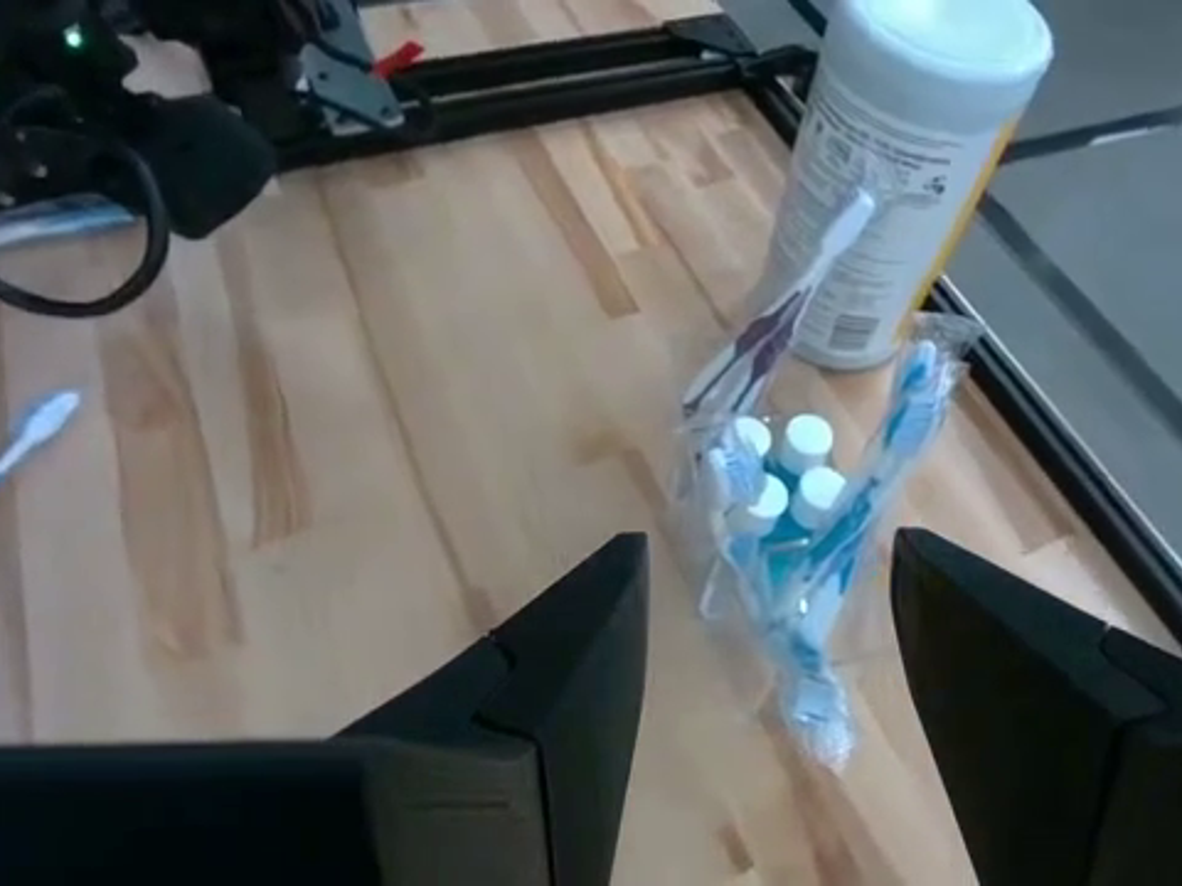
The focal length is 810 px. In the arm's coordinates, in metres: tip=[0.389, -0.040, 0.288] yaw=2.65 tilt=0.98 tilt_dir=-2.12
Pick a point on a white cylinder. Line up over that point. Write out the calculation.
White cylinder: at (929, 62)
Spot straight below the gripper: (676, 868)
Error right in the image ≈ 0.093 m
Error up in the image ≈ 0.295 m
Image right, in the arm's axes = (cos(yaw), sin(yaw)) = (cos(2.65), sin(2.65)) = (-0.882, 0.472)
Image up, in the arm's axes = (-sin(yaw), cos(yaw)) = (-0.472, -0.882)
Move = error right · image right + error up · image up = 0.093 · (-0.882, 0.472) + 0.295 · (-0.472, -0.882) = (-0.221, -0.216) m
Target = tip + move = (0.389, -0.040) + (-0.221, -0.216) = (0.168, -0.256) m
Length of the move = √((-0.221)² + (-0.216)²) = 0.309 m
Lined up before moving (within 0.02 m)? 0.309 ≥ 0.02, so no
